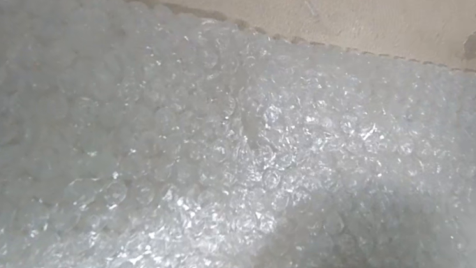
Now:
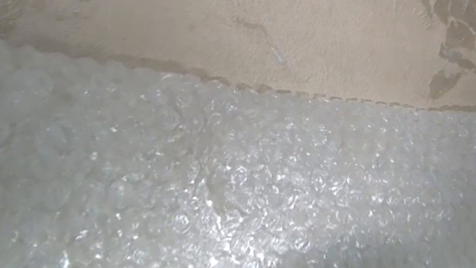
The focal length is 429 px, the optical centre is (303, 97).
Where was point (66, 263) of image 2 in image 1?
[117, 174]
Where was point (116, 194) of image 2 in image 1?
[161, 119]
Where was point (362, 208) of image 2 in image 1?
[391, 156]
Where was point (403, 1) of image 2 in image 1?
out of view
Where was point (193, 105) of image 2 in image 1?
[230, 48]
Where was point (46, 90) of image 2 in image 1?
[103, 27]
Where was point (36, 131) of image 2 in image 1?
[95, 62]
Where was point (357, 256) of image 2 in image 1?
[383, 200]
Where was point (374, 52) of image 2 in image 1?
[407, 8]
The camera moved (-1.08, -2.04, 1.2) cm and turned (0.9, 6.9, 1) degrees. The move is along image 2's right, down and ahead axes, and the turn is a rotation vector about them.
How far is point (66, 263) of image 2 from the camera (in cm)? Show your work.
Same point in image 1: (117, 174)
Lens distortion: small, but non-square pixels can throw off triangulation
Estimated depth ≈ 15.1 cm
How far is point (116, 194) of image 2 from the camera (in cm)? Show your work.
Same point in image 1: (161, 119)
Lens distortion: small, but non-square pixels can throw off triangulation
Estimated depth ≈ 16.2 cm
